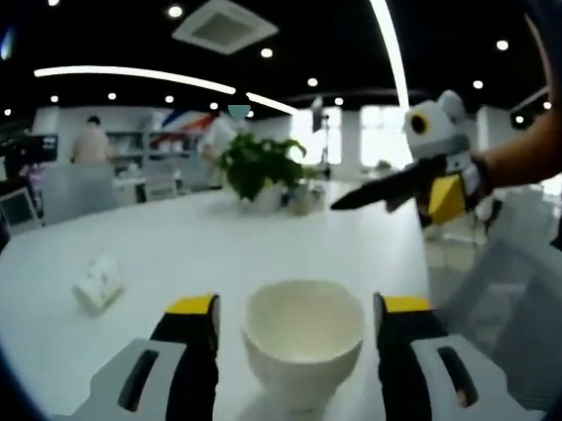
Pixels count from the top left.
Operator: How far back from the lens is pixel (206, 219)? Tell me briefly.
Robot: In camera coordinates, pixel (206, 219) has a depth of 0.704 metres.
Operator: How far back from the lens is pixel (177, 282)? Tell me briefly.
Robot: In camera coordinates, pixel (177, 282) has a depth of 0.317 metres.
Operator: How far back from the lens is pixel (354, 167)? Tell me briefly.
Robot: In camera coordinates, pixel (354, 167) has a depth of 5.206 metres.
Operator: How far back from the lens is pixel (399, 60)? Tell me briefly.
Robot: In camera coordinates, pixel (399, 60) has a depth of 2.038 metres.
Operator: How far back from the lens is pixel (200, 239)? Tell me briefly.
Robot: In camera coordinates, pixel (200, 239) has a depth of 0.522 metres.
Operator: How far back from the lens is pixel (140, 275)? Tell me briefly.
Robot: In camera coordinates, pixel (140, 275) has a depth of 0.319 metres.
